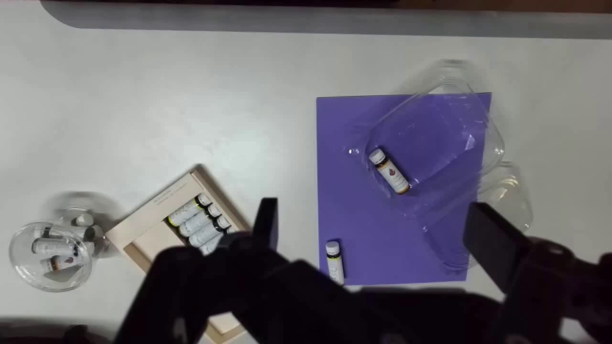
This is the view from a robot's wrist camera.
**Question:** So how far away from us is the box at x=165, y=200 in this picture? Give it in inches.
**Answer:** The box at x=165, y=200 appears at a camera distance of 21.3 in.

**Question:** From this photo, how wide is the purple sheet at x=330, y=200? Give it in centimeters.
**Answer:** The purple sheet at x=330, y=200 is approximately 25.9 cm in width.

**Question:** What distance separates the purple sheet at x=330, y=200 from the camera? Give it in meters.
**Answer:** In this image, the depth of the purple sheet at x=330, y=200 is roughly 0.571 m.

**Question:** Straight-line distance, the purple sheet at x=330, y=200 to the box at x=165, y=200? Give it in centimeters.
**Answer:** distance from the purple sheet at x=330, y=200 to the box at x=165, y=200 is roughly 25.8 cm

